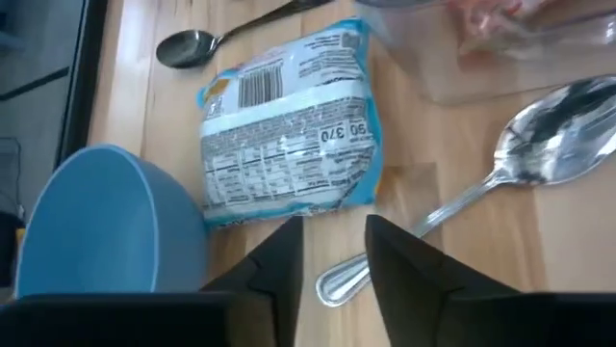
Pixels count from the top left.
Tool tip up/down in camera frame to the steel spoon seen at (556, 140): Up
Up or down in image to aim the jaws at the round blue bowl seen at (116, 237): Down
end effector lateral offset to the steel spoon seen at (556, 140): 10.3 cm to the right
side offset from the jaws to the round blue bowl: 17.2 cm to the left
